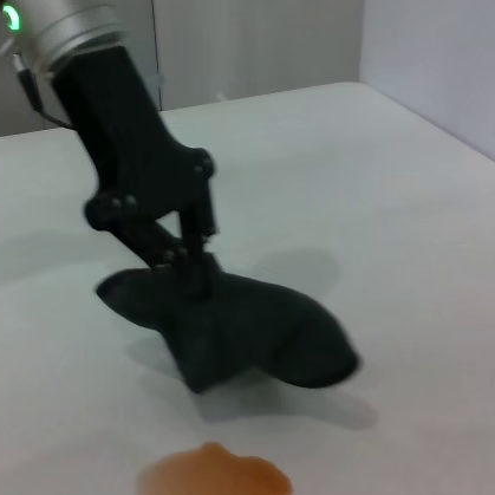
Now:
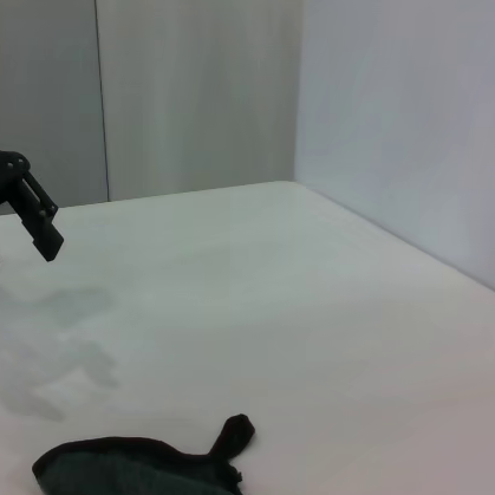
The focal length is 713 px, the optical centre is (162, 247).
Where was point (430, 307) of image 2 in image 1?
out of view
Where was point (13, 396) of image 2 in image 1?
[51, 342]
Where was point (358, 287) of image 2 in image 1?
[430, 214]
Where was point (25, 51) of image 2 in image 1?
out of view
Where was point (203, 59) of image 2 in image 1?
out of view
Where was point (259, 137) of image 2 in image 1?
[322, 25]
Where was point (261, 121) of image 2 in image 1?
[325, 6]
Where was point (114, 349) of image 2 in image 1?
hidden
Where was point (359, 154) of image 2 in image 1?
[437, 54]
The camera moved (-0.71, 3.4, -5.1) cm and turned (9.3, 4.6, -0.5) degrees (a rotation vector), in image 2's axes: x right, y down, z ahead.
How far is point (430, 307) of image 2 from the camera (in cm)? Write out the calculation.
In image 1: out of view, so can't triangulate
Depth by eye ≈ 59.3 cm
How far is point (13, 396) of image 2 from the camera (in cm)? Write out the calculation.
In image 1: (51, 342)
Lens distortion: small
Without the rotation = (51, 342) rotated by (-9.3, -4.6, 0.5) degrees = (-15, 465)
Disparity in y = 465 − 396 = 69 px
Pixels from centre = 465 − 247 = 218 px
Depth = (focal length × move down − pixels from centre × move ahead) / disparity = (713 × 3.4 − 218 × (-5.1)) / 69 = (2424.2 − (-1111.8)) / 69 = 3536 / 69 = 51.2 cm
